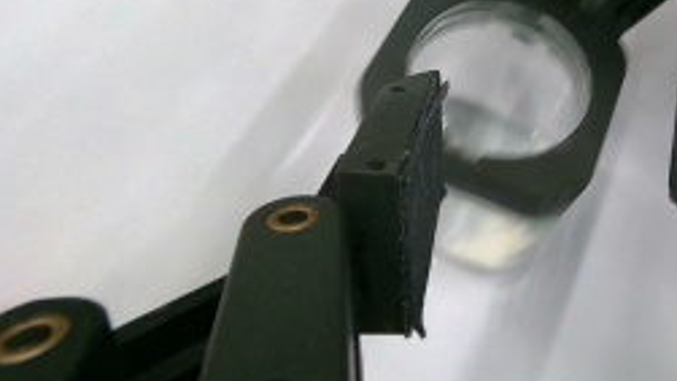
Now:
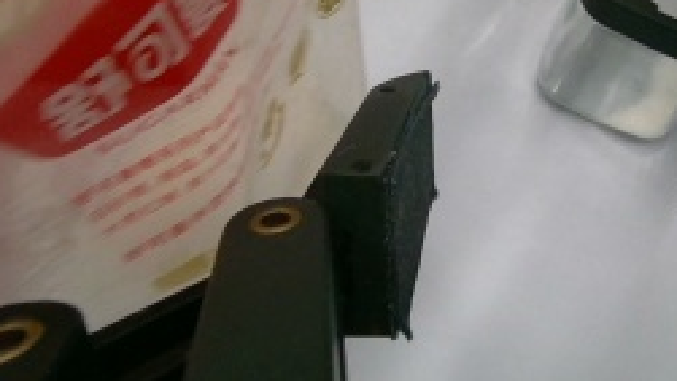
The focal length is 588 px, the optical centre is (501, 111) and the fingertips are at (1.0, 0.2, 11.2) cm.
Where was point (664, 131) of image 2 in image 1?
[517, 260]
